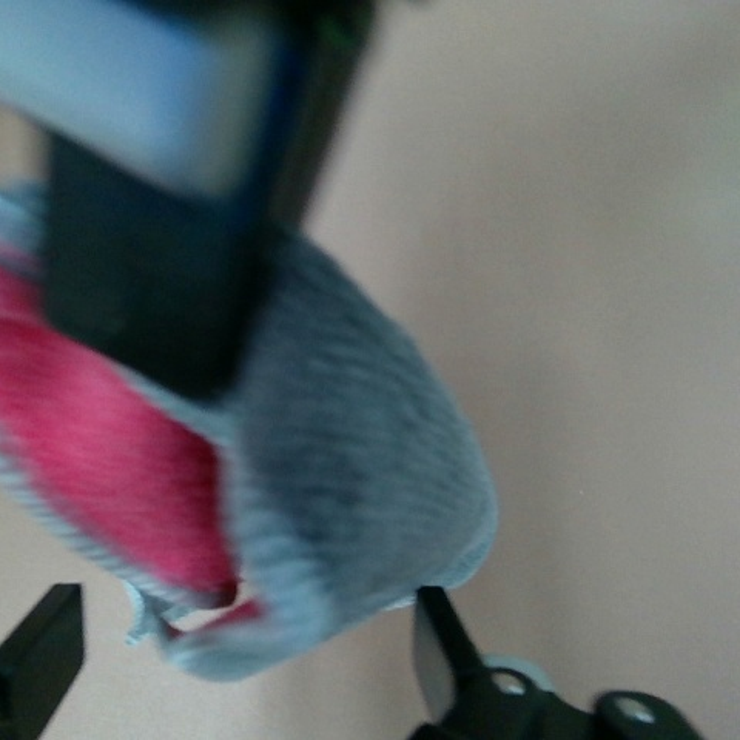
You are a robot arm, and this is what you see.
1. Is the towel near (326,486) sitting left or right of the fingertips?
right
